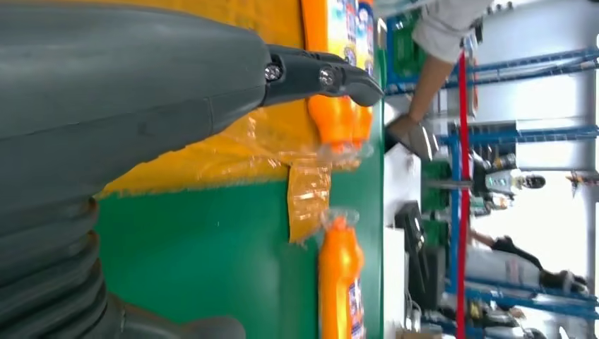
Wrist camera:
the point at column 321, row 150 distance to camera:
499mm
